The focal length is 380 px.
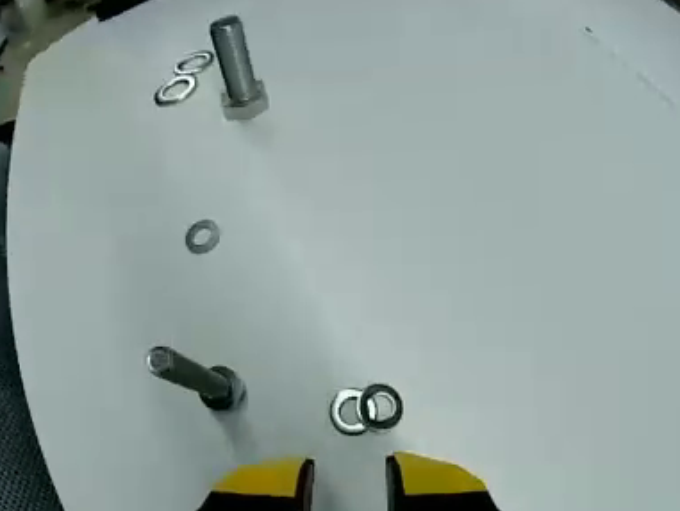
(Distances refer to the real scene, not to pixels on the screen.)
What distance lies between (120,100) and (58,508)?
0.991ft

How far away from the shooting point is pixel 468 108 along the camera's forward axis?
0.754ft

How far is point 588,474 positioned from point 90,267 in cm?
28.3

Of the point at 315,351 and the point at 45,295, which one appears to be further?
the point at 45,295

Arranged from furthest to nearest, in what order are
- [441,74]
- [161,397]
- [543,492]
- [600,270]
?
1. [441,74]
2. [600,270]
3. [161,397]
4. [543,492]

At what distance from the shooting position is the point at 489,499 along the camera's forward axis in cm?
7.4

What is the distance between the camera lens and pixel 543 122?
225 mm

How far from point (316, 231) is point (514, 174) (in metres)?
0.120

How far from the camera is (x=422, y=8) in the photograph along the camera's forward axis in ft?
1.014

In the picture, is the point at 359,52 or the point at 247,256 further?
the point at 359,52

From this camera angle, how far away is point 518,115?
0.745ft

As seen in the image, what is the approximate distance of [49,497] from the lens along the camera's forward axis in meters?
0.122

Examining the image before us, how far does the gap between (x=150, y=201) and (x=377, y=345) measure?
155 millimetres

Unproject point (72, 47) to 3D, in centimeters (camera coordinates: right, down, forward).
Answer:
(-35.8, -29.6, 35.8)

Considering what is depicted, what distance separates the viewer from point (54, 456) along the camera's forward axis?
0.133 meters

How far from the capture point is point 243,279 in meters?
0.176

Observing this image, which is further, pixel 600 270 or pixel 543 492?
pixel 600 270

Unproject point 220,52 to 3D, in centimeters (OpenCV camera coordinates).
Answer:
(-6.9, -12.2, 19.3)

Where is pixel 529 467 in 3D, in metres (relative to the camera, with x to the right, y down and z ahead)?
(0.082, 0.088, 0.128)

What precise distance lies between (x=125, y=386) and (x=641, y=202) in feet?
1.063

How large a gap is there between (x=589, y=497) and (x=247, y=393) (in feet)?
0.543

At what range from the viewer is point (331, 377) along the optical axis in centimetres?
15.2

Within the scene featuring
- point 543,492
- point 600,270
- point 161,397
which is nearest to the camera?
point 543,492
